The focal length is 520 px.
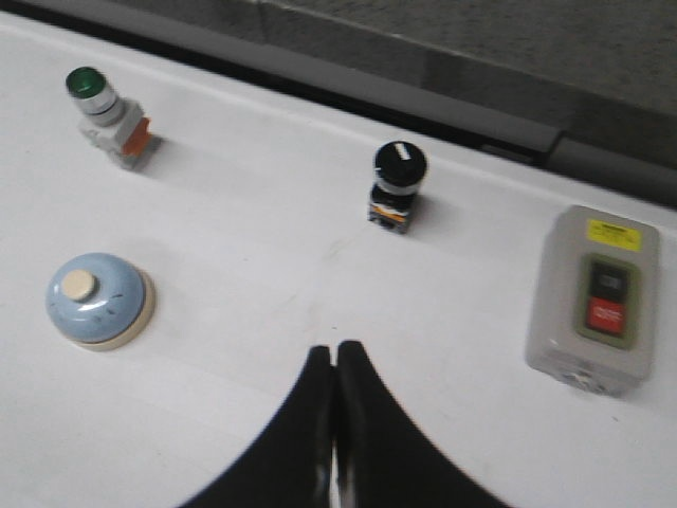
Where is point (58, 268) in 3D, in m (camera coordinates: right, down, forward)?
(-0.194, 0.019, 0.368)

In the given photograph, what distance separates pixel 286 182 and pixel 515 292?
0.185m

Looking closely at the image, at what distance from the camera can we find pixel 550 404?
13.03 inches

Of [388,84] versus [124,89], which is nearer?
[388,84]

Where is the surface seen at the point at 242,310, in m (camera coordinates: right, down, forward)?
(-0.063, 0.047, 0.356)

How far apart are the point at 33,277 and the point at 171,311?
0.102 meters

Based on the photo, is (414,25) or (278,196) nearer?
(414,25)

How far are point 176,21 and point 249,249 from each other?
0.636 feet

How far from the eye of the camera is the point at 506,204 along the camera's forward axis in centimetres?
39.3

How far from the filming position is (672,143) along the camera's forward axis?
328 mm

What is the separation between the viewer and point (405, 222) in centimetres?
37.0

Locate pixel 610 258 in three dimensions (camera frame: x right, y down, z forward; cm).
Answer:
(16.7, 1.0, 31.8)

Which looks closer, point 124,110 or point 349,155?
point 124,110

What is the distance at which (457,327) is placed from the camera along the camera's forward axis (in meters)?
0.352

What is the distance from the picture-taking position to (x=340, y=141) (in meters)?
0.417

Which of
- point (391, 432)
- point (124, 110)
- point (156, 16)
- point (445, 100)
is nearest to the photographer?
point (391, 432)

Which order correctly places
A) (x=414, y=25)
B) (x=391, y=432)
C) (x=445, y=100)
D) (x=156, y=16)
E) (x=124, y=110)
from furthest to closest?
1. (x=156, y=16)
2. (x=445, y=100)
3. (x=124, y=110)
4. (x=414, y=25)
5. (x=391, y=432)

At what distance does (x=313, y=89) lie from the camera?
43.3 centimetres

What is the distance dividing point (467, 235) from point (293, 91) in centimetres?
18.8

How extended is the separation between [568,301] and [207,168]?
10.64 inches

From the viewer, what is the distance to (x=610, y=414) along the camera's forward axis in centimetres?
32.9

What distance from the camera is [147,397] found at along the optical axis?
331mm

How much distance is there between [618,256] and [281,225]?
0.222 metres
